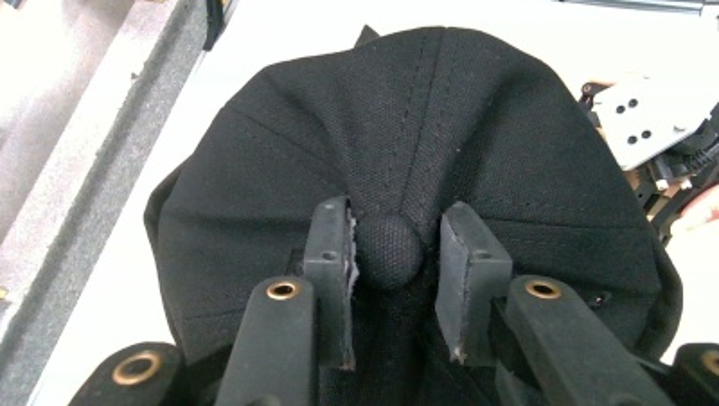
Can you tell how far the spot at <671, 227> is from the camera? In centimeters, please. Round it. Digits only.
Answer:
26
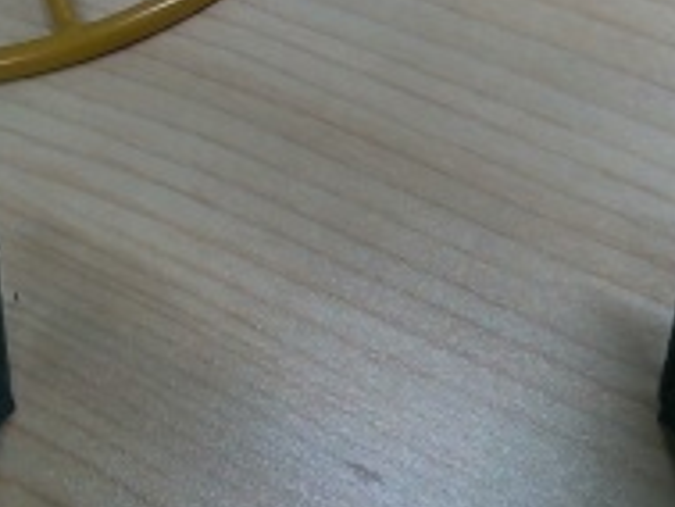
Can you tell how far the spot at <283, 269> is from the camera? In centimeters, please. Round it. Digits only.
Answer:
12
